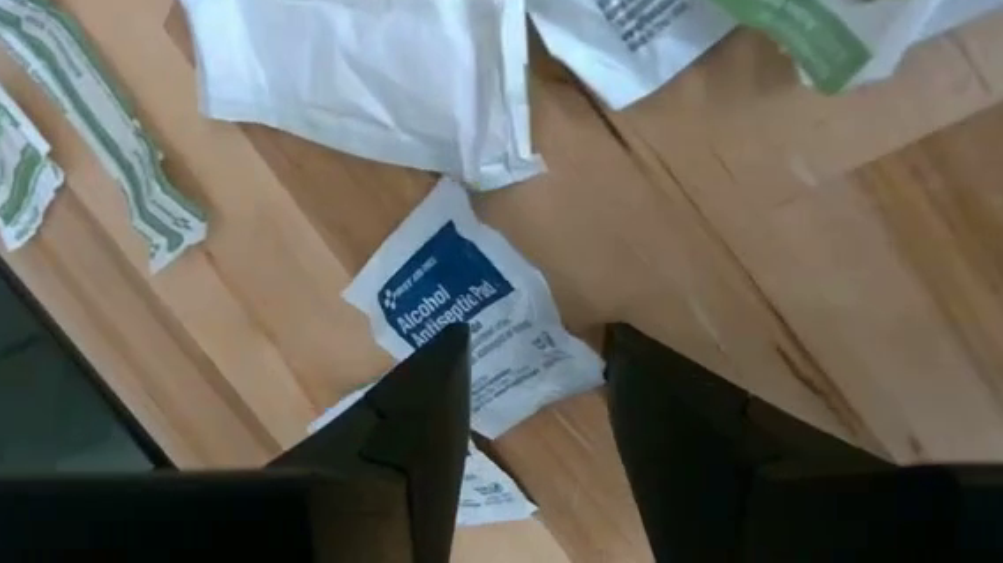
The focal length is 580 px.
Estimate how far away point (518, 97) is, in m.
0.095
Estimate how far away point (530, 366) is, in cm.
12.4
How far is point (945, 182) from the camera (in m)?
0.074
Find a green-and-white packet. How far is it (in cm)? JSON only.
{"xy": [15, 175], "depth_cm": 19.7}
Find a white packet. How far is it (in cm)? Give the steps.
Pixel: (447, 274)
Edge pixels: (392, 235), (546, 403)
Size in the image = √((546 − 392)² + (403 − 235)²) = 228 px
Real size ≈ 5.0 cm
Depth = focal length × real size / size in the image = 580 × 5.0 / 228 = 12.7 cm
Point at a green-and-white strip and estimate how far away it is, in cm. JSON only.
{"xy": [23, 22], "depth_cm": 15.3}
